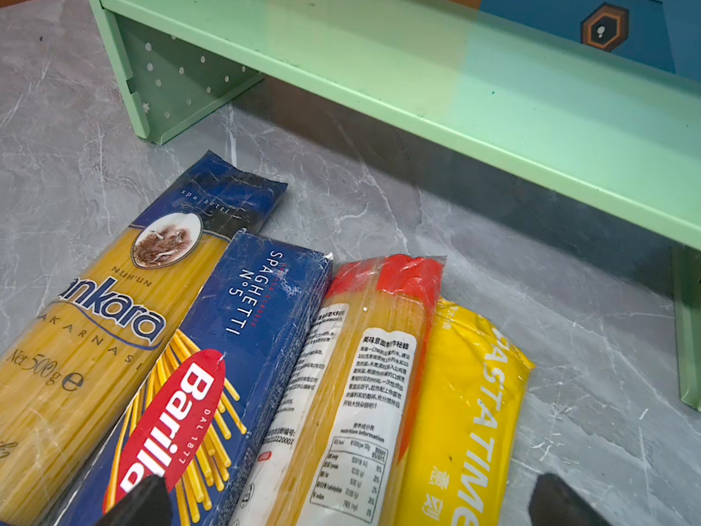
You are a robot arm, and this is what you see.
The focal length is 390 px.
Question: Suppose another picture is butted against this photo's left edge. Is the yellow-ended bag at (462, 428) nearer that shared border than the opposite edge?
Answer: no

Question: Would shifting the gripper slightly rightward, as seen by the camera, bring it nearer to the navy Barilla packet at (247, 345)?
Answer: no

